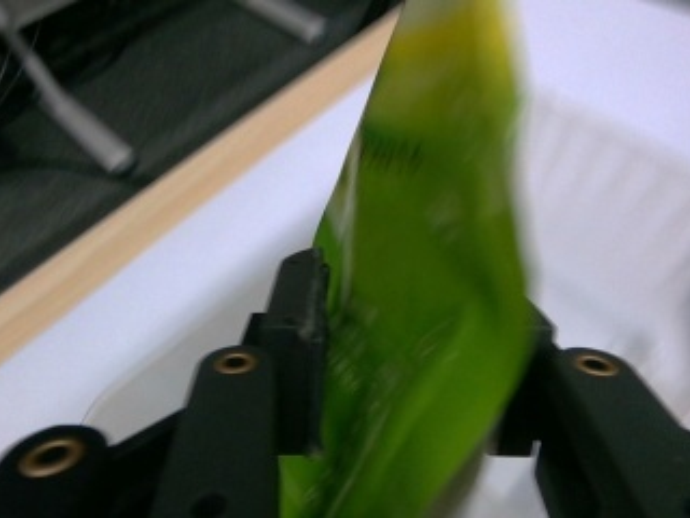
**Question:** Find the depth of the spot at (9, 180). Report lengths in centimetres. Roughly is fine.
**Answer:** About 127 centimetres

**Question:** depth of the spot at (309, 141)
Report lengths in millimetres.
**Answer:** About 331 millimetres

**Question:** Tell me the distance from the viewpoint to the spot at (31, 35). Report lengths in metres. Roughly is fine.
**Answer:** About 1.46 metres

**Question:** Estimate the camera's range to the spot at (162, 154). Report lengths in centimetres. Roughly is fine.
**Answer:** About 128 centimetres

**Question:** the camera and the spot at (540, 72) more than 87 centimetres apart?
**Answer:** No

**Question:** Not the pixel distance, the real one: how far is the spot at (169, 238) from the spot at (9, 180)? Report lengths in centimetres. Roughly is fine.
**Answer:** About 127 centimetres

